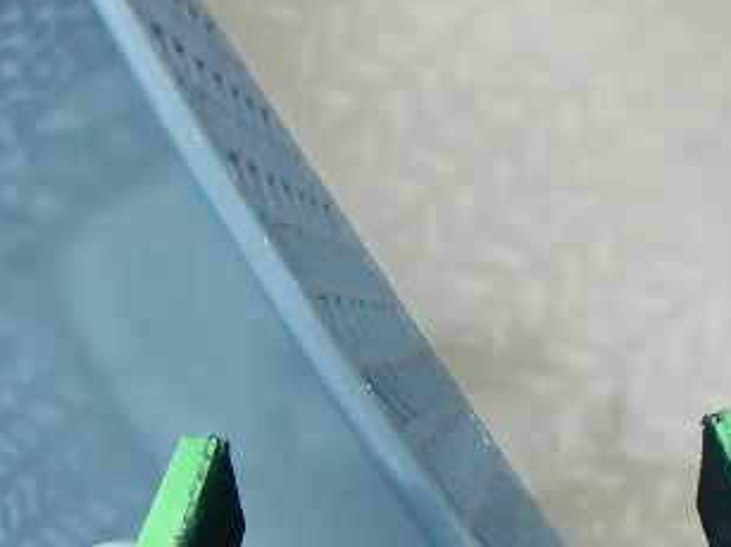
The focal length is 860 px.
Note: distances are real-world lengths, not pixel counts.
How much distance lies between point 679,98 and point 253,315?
14.3cm

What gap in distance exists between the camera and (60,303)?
0.914 ft

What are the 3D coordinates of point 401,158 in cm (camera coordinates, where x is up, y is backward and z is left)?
(3.4, -25.7, -1.1)

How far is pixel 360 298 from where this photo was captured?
0.190 m

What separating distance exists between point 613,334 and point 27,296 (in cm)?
19.0

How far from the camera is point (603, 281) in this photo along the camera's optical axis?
242 mm

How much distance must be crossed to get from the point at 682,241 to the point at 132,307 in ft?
0.559

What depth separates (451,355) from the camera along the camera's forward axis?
0.826ft

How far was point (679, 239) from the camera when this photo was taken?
23.7 cm

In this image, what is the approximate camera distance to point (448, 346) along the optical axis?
252 mm

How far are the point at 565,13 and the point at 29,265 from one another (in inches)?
7.63

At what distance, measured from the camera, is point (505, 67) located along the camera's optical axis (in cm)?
25.0

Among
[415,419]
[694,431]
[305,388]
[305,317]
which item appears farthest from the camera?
[305,388]

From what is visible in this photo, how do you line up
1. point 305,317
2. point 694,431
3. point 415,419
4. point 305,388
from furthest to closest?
point 305,388, point 694,431, point 415,419, point 305,317

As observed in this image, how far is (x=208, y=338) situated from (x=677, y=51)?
0.167 meters

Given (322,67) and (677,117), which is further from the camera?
(322,67)

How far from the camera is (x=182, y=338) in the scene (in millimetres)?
268

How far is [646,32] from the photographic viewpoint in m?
0.240

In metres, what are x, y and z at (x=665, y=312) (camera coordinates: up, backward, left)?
(-0.012, -0.238, -0.085)

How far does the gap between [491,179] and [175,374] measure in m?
0.115

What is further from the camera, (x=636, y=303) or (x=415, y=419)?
(x=636, y=303)

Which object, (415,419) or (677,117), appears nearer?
(415,419)

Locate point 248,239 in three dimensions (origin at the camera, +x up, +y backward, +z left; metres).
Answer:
(0.005, -0.133, 0.018)
